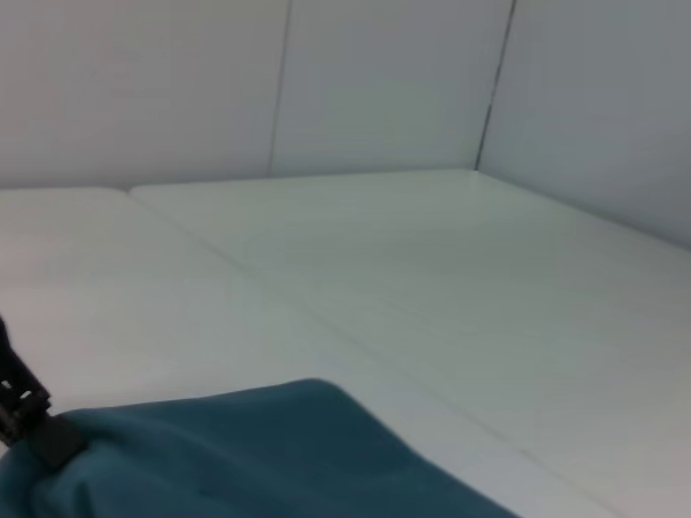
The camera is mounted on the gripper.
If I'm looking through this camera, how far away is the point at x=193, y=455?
42.8 centimetres
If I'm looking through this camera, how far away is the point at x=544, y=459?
51.9 centimetres
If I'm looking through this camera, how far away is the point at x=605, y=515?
47.0 centimetres
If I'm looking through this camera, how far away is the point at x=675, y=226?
105.4 centimetres
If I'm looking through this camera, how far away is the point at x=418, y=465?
47.9 centimetres
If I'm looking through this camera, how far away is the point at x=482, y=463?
50.4 centimetres
